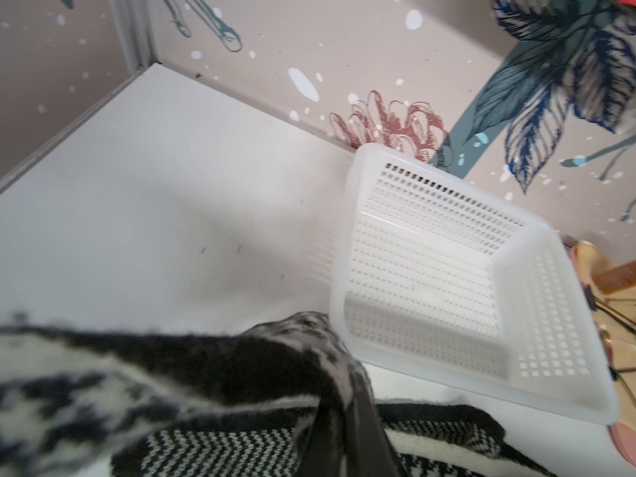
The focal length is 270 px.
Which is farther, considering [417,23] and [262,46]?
[262,46]

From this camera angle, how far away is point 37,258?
0.292 m

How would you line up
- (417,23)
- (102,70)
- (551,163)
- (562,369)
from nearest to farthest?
(562,369)
(417,23)
(102,70)
(551,163)

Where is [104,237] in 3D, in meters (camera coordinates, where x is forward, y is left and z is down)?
(0.317, 0.232, -0.001)

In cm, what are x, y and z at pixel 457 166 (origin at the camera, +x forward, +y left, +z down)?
(53.1, -29.1, -14.0)

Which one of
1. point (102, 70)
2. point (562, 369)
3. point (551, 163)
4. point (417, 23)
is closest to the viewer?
point (562, 369)

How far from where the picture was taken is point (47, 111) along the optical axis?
386 millimetres

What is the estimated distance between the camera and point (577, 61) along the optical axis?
0.359 meters

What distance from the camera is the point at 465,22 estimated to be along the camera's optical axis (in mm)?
359

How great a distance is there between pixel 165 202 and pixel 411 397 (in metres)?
0.379

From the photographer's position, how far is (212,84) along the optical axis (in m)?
0.518

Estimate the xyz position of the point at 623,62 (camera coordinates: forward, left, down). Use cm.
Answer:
(34.7, -44.7, -24.1)

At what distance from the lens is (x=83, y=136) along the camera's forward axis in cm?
36.7

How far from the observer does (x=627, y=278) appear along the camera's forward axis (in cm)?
47.1

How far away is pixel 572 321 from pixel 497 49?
1.241 feet

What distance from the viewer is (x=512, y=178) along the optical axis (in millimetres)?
523

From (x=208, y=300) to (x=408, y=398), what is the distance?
0.259 m

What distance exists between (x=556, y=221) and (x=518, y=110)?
0.310 metres

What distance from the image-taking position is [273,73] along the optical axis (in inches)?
18.76

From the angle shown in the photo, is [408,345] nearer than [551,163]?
Yes

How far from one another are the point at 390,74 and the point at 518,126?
0.250 m

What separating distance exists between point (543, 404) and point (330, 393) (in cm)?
30.2

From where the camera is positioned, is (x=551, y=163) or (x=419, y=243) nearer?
(x=419, y=243)
